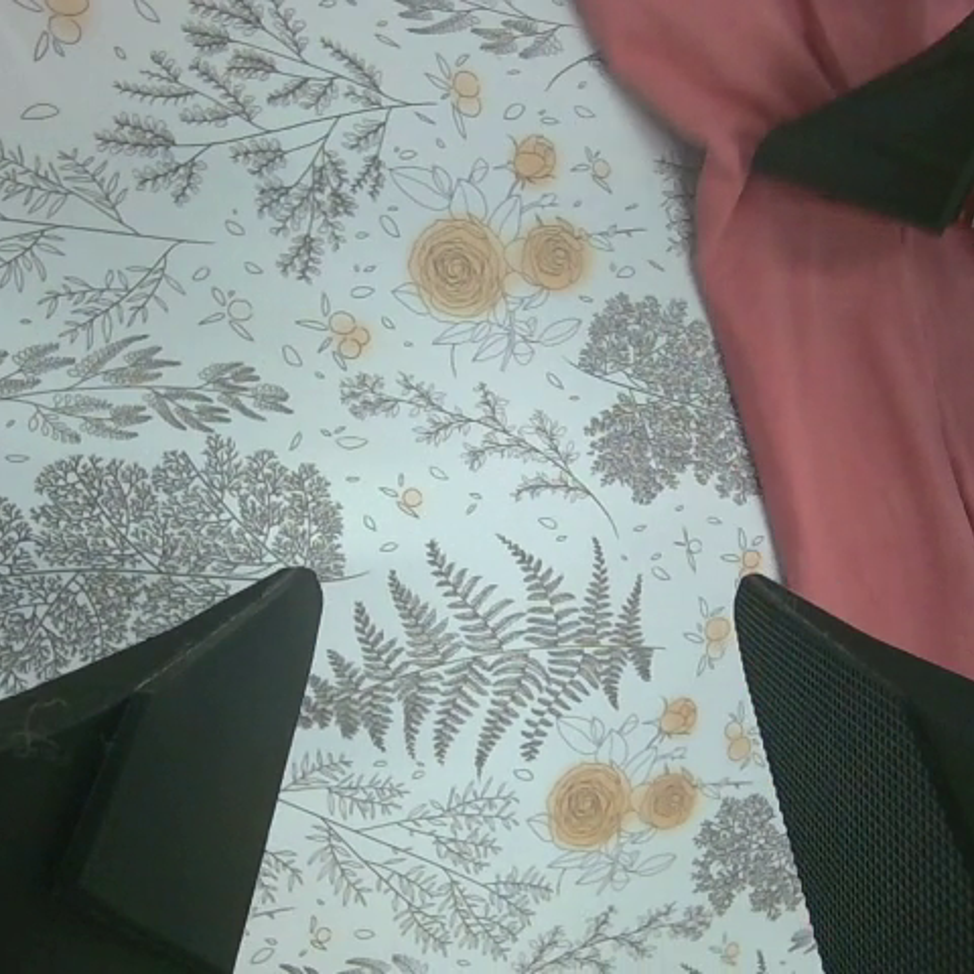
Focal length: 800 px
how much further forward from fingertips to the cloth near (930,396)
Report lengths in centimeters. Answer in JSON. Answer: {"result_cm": 20.4}
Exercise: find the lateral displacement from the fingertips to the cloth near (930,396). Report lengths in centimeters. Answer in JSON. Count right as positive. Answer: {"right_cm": 19.7}
